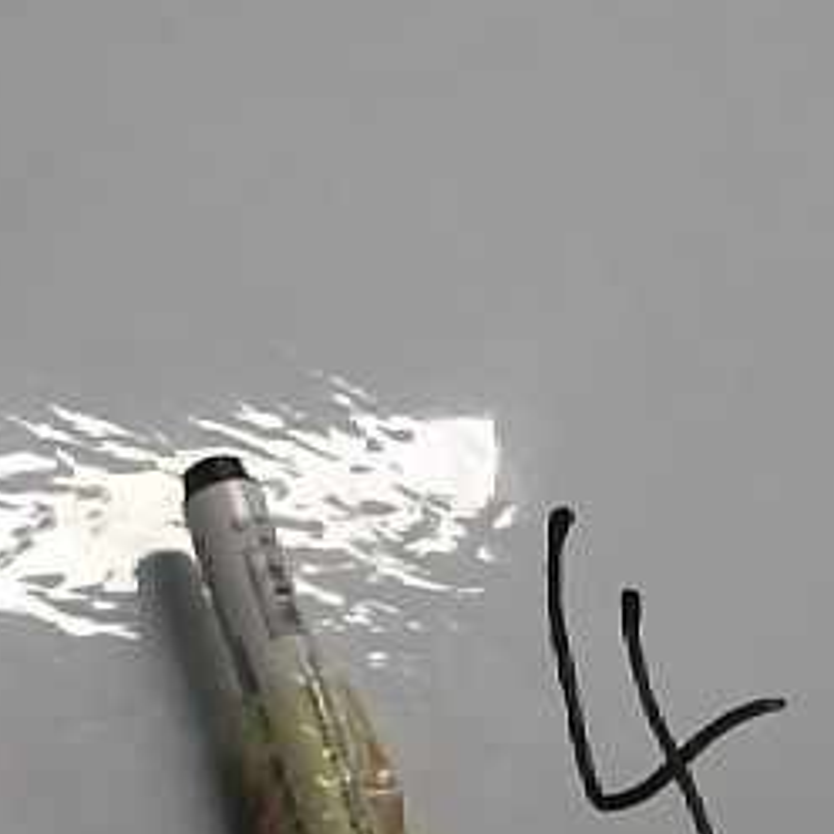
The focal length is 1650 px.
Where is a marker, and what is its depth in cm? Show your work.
Position in the image: (324, 791)
Edges: (239, 744), (355, 690)
Size in pixels = √((355 − 239)² + (744 − 690)²) = 128 px
Real size ≈ 2.4 cm
Depth = focal length × real size ÷ size in pixels = 1650 × 2.4 ÷ 128 = 30.9 cm
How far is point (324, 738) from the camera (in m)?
0.304
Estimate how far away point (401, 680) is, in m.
0.339
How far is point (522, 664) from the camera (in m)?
0.351
